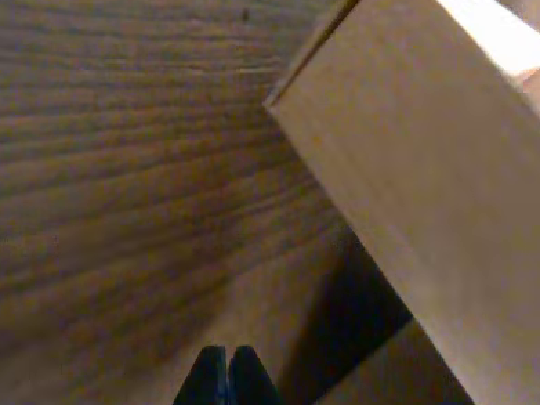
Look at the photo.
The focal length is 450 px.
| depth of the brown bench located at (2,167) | 2.7 inches |
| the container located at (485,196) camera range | 3.0 inches |
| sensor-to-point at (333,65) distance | 3.4 inches |
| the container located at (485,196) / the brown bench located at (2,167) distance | 3.1 inches |
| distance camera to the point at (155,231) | 3.7 inches |
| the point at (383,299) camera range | 7.6 inches |
